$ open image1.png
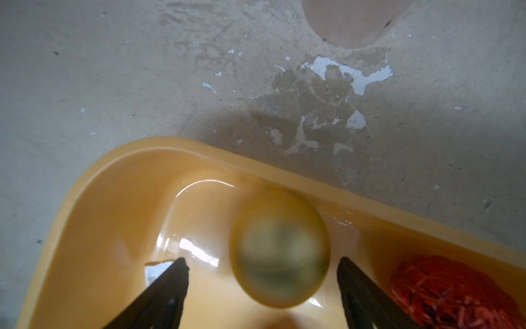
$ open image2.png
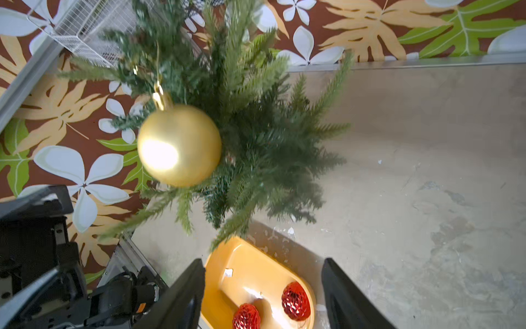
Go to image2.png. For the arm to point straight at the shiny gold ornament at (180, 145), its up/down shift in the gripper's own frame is 0.044 meters up.
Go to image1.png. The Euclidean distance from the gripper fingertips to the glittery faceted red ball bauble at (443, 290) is 0.093 meters.
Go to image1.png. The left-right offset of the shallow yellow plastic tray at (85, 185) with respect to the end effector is 0.077 meters left.
